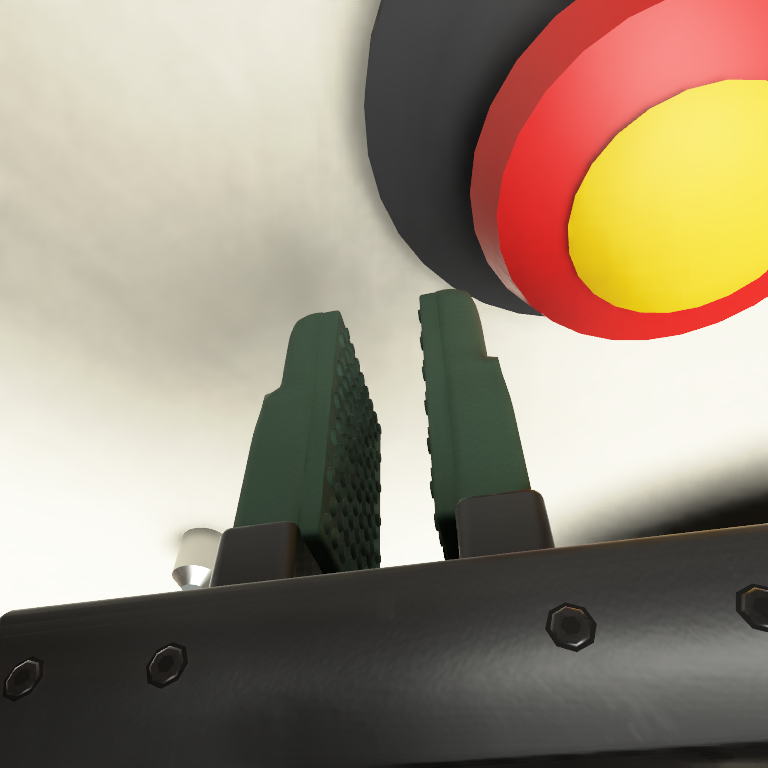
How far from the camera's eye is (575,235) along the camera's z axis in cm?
10.8

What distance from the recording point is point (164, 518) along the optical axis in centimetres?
28.0

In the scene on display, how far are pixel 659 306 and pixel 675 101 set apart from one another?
1.55 inches

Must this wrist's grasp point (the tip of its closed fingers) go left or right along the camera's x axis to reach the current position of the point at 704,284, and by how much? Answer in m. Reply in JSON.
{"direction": "right", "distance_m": 0.057}

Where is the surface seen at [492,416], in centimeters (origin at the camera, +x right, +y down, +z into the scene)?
(1.6, 0.5, 8.9)

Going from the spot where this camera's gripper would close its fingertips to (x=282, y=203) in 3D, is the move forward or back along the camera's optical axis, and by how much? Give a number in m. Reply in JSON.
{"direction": "forward", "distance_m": 0.041}

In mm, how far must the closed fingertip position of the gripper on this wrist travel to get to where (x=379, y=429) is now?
17

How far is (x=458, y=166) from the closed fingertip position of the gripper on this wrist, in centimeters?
4.8

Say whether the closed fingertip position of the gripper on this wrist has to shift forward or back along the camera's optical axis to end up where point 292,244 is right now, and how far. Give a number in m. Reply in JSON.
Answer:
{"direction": "forward", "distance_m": 0.050}

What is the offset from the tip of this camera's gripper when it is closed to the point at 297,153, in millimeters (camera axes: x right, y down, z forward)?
(-27, -60, 31)

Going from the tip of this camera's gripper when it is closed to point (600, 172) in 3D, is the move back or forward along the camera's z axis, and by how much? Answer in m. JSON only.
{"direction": "back", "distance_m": 0.031}

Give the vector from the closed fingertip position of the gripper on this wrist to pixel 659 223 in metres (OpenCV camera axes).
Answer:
(0.045, -0.025, -0.028)

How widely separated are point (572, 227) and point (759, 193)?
3.0 centimetres

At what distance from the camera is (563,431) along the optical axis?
0.239 metres

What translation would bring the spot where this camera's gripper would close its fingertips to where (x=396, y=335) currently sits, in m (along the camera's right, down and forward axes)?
(0.001, -0.014, 0.074)

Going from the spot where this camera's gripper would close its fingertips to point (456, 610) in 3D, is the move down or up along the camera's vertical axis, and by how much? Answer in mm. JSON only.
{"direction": "down", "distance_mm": 27}

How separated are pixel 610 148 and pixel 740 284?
41mm

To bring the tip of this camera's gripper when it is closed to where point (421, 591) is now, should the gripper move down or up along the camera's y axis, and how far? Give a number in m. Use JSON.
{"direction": "down", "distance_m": 0.026}

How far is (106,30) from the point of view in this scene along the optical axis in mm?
143

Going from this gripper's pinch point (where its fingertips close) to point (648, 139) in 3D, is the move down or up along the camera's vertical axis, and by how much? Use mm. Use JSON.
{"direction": "up", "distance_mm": 36}
